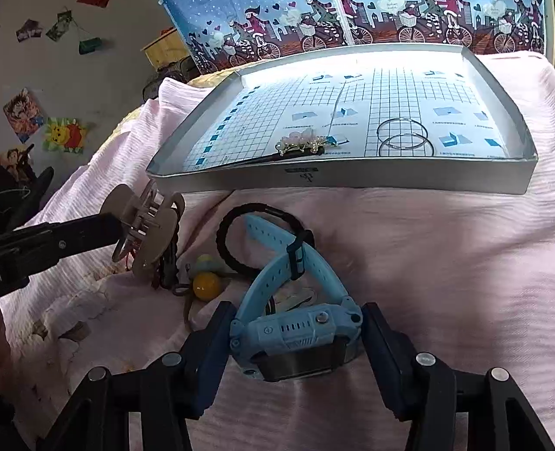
Which is farther away in this picture, the clip at (146, 232) or the blue watch at (298, 328)?
(A) the clip (B) the blue watch

(A)

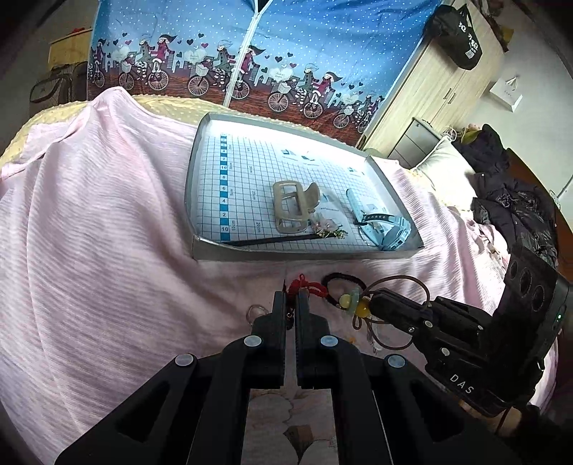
Which is farther away in this picture, the tray at (195, 247) or the hairpin at (272, 240)?
(A) the tray (B) the hairpin

(B)

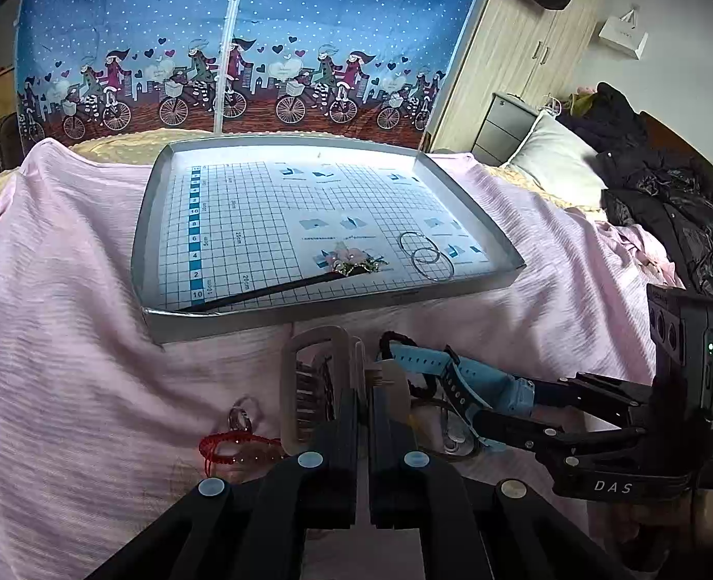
Which is farther away in this picture, the grey tray at (333, 299) or the pillow at (554, 163)?
(A) the grey tray (B) the pillow

(B)

